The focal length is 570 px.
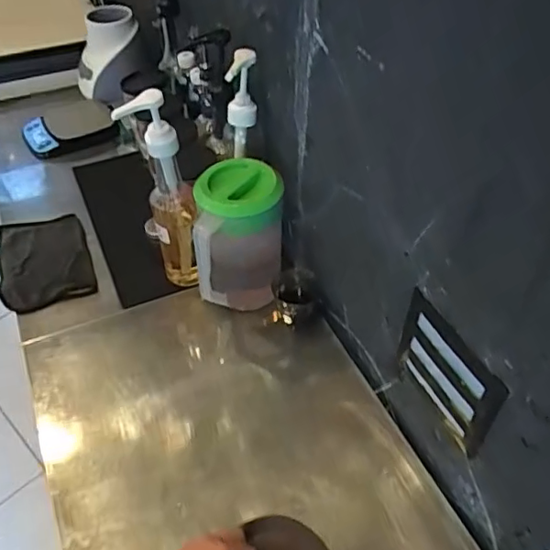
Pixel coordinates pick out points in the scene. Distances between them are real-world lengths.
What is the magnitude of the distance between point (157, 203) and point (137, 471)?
1.265 feet

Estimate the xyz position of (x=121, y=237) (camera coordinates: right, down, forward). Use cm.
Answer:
(-38.0, -9.2, 140.0)

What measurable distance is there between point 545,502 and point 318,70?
1.735 ft

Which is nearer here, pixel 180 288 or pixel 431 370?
pixel 431 370

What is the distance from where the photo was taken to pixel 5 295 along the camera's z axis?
953 mm

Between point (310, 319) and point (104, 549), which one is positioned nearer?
point (104, 549)

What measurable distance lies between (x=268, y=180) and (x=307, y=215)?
0.090 meters

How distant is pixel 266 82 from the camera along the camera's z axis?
87.9cm

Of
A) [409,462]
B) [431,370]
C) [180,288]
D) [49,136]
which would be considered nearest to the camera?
[431,370]

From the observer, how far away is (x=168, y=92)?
44.24 inches

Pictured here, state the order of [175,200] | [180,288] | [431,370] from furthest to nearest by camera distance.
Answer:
[180,288] > [175,200] > [431,370]

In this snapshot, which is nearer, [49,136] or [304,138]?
[304,138]

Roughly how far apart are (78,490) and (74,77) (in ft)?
3.853

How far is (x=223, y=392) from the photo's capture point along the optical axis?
33.81 inches

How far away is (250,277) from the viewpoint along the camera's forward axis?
2.841ft

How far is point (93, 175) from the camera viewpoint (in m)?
1.240

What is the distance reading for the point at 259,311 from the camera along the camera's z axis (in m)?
0.919

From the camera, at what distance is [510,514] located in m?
0.607

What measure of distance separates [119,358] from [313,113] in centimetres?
47.5

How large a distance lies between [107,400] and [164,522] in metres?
0.226

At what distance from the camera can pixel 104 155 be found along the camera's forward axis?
1296 mm

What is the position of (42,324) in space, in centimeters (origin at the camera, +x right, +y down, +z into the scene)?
(-38.6, 8.3, 94.0)

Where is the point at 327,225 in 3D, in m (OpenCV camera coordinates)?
(0.075, -0.071, 0.810)
